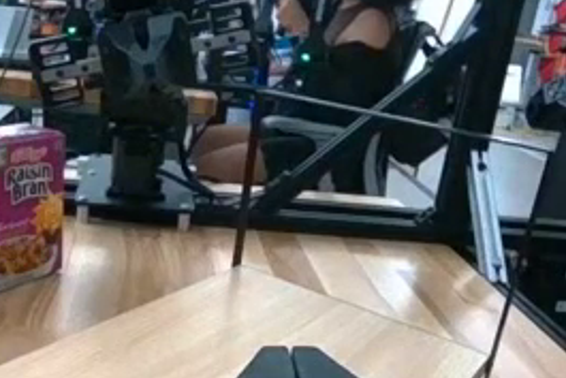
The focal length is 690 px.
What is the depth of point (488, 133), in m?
0.752
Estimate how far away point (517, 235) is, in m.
0.819
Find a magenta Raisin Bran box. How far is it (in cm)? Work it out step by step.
Pixel: (18, 154)
Edges: (9, 127), (24, 283)
Size in pixels = sqrt((24 - 9)^2 + (283 - 127)^2) = 157 px
Physical size: about 12.8 cm
Depth = focal length * physical size / size in pixels = 690 * 12.8 / 157 = 56.3 cm
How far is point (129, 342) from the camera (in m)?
0.410
